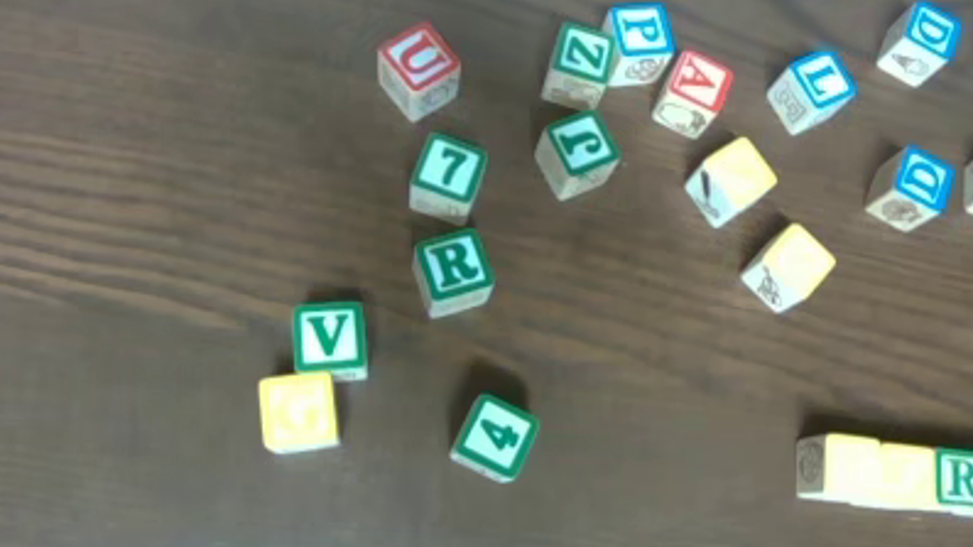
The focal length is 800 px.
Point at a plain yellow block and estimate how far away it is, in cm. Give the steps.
Position in the image: (295, 396)
Endpoints: (293, 377), (302, 450)
Apparent size = √((302 - 293)² + (450 - 377)²) = 74 px
Actual size ≈ 3.2 cm
Depth = focal length × actual size / apparent size = 800 × 3.2 / 74 = 34.6 cm
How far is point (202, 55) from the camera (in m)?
0.399
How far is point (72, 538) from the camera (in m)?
0.340
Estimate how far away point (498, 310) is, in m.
0.400
